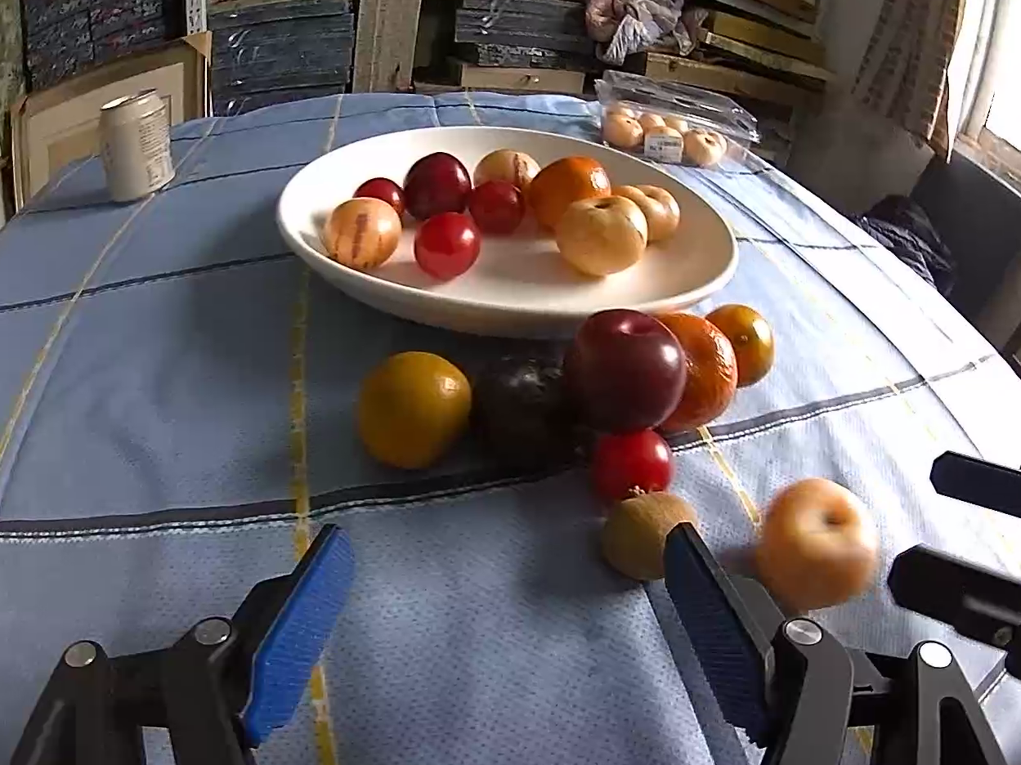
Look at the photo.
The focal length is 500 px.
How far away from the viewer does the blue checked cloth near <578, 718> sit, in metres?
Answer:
It's 0.116 metres away.
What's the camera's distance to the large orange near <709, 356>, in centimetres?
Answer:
The large orange near <709, 356> sits about 17.3 centimetres away.
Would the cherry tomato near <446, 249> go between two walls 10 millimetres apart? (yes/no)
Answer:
no
